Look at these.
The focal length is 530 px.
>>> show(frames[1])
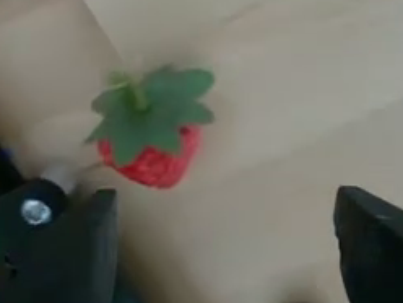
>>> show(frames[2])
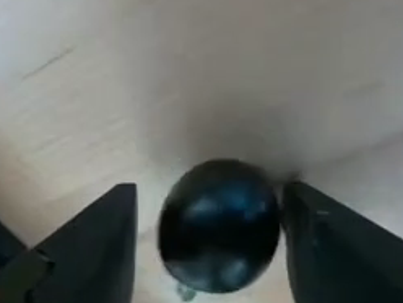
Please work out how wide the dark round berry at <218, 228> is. Maybe 2.2cm.
